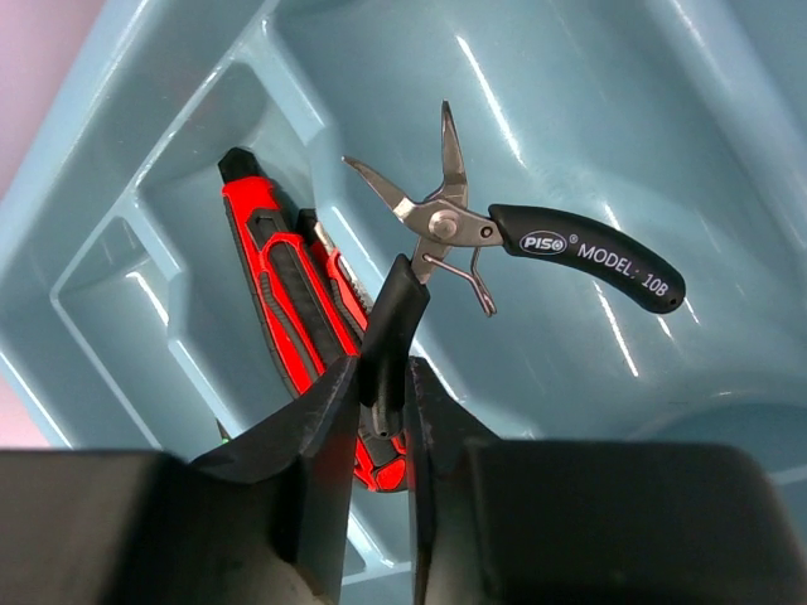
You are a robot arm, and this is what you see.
If the gripper sweeps from the far left of the camera view to the far right, does it pass the black-handled pliers at (574, 247) before or after passing its current position?

after

To blur out the black-handled pliers at (574, 247) for privacy, which half of the image should I blur, left or right?

right

